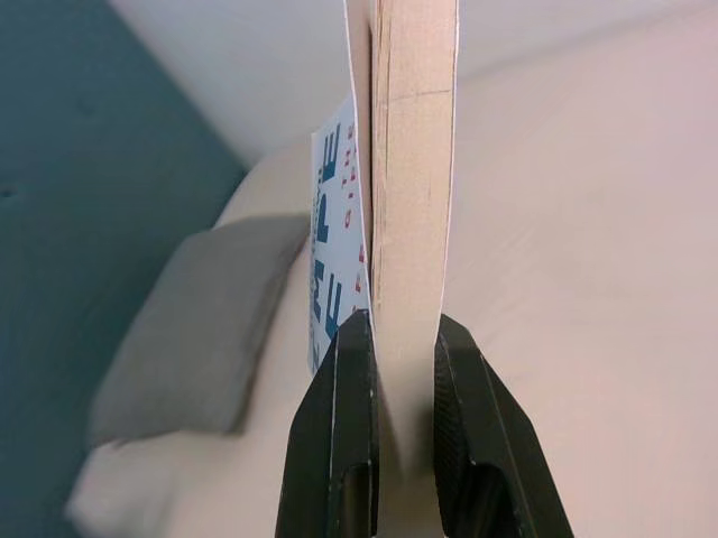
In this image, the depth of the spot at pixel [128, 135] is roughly 33.8 in.
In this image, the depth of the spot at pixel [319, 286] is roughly 8.1 in.
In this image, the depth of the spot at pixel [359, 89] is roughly 3.3 in.
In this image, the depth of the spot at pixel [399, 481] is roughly 3.2 in.
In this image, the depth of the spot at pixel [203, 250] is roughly 30.0 in.
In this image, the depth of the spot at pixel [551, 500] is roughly 2.4 in.
